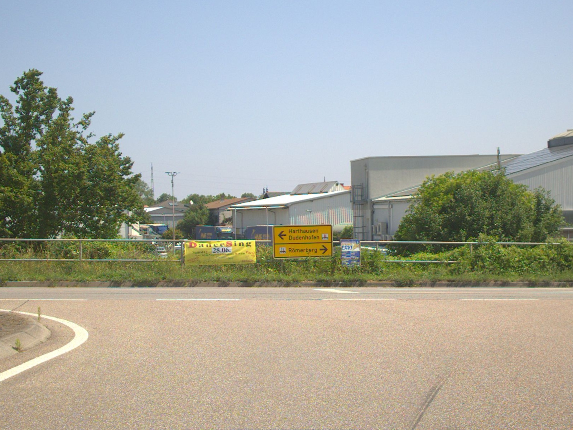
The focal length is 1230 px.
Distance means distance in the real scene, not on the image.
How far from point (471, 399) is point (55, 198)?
30.0 m

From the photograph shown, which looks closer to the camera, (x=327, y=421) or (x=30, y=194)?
(x=327, y=421)

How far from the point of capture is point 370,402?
31.7 feet

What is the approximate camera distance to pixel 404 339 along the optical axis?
581 inches

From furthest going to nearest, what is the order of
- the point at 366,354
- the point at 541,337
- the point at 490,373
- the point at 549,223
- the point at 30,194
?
the point at 549,223 > the point at 30,194 > the point at 541,337 > the point at 366,354 > the point at 490,373

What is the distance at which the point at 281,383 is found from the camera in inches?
420

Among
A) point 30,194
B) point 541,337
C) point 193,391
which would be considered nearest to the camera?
point 193,391

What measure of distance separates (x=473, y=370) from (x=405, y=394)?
1940 mm

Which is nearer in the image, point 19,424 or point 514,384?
point 19,424

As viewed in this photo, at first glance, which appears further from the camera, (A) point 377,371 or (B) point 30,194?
(B) point 30,194

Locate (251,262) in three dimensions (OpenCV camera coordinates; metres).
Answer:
(-1.05, 1.41, 37.03)

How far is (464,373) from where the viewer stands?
37.2 ft

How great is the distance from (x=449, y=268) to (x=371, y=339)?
2331 cm

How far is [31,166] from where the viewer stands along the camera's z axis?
38.2m

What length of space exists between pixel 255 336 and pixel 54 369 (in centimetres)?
404

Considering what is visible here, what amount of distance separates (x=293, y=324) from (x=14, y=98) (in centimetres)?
2507

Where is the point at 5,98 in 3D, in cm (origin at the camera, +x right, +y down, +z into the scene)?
(-907, -375, 3973)

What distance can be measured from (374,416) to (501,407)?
3.41 feet

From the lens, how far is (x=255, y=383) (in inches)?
423

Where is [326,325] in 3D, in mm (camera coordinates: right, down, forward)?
(553, 1521, 17051)

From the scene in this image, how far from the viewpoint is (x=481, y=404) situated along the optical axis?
31.0ft

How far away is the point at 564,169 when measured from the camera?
7292 centimetres

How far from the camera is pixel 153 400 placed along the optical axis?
9662 millimetres
